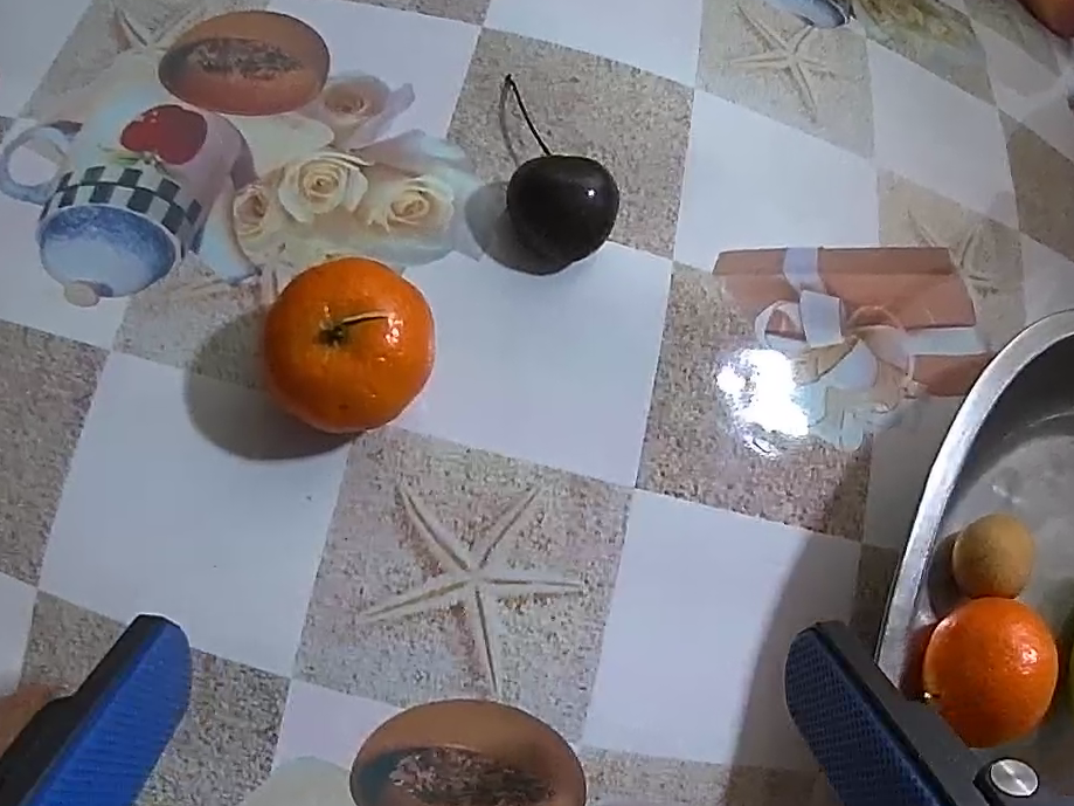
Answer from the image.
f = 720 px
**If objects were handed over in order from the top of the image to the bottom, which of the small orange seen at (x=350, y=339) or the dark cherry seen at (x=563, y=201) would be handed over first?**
the dark cherry

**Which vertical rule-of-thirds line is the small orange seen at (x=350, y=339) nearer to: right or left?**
left

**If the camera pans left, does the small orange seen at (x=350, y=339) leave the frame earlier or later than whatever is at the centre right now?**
later

